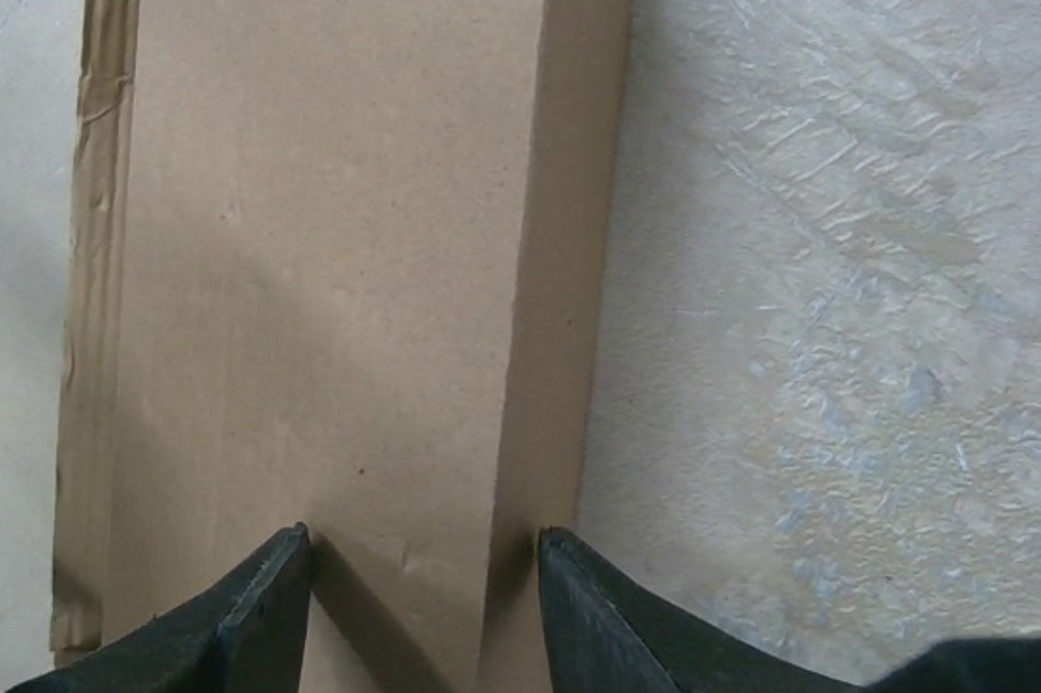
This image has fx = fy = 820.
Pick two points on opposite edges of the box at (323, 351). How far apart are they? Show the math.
True size ≈ 11.2 cm
Edge pixels: (69, 324), (590, 380)
Apparent size = √((590 − 69)² + (380 − 324)²) = 524 px
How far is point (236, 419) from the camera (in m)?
0.156
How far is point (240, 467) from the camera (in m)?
0.156
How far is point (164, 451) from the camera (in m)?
0.165
